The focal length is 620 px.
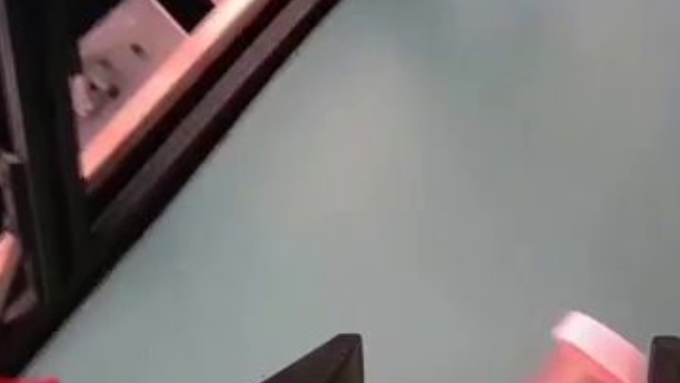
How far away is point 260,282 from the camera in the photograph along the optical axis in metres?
0.23

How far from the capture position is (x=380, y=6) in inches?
12.12

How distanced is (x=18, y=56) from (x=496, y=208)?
197 millimetres

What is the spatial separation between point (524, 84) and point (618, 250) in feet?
0.27

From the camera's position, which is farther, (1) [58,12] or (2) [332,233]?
(1) [58,12]

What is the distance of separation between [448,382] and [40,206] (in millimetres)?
202

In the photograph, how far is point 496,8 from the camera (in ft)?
0.82

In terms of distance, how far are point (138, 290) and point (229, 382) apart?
86 millimetres

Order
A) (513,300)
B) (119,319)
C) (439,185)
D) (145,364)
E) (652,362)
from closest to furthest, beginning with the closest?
(652,362) < (513,300) < (439,185) < (145,364) < (119,319)

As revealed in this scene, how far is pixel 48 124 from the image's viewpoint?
28.0cm

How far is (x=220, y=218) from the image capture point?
0.27 meters

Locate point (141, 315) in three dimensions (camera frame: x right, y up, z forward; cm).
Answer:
(-7.8, -5.0, 26.1)

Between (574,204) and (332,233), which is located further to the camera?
(332,233)

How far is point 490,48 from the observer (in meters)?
0.23

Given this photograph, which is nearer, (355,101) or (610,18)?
(610,18)

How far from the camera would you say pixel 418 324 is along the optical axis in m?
0.17

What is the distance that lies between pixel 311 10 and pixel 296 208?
0.14 metres

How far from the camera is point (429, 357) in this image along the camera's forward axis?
0.535 ft

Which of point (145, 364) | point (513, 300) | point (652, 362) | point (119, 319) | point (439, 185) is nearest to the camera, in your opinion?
point (652, 362)

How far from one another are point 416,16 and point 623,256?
0.556 ft

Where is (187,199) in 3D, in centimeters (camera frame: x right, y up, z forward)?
(-6.8, -0.4, 30.0)

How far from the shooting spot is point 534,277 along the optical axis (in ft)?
0.52

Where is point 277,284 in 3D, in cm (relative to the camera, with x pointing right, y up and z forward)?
(-2.1, -3.3, 22.2)
